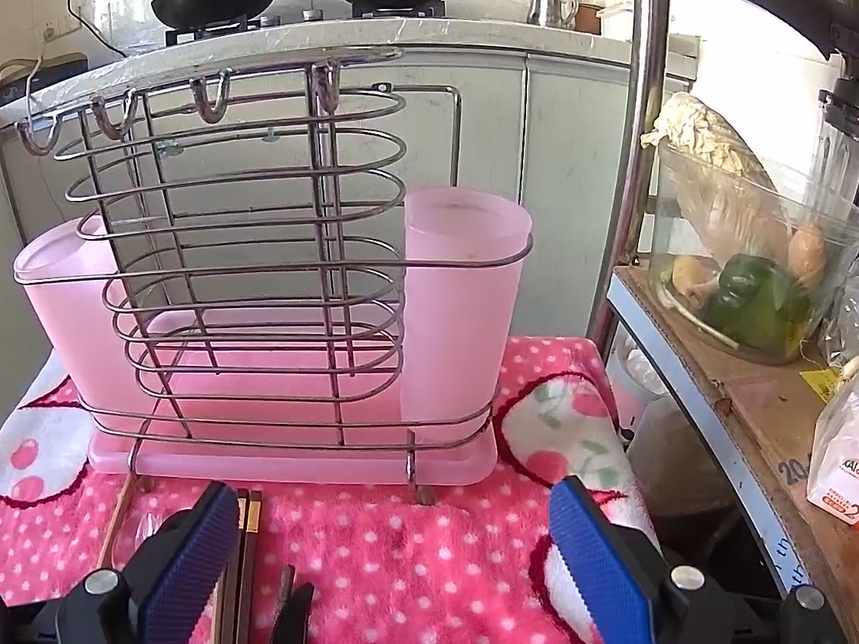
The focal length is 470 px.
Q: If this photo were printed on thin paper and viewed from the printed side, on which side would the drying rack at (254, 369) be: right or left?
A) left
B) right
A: A
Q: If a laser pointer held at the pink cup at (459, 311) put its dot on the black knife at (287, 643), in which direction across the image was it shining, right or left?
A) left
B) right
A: A
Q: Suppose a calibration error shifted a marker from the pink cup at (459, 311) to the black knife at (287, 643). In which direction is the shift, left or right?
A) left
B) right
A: A
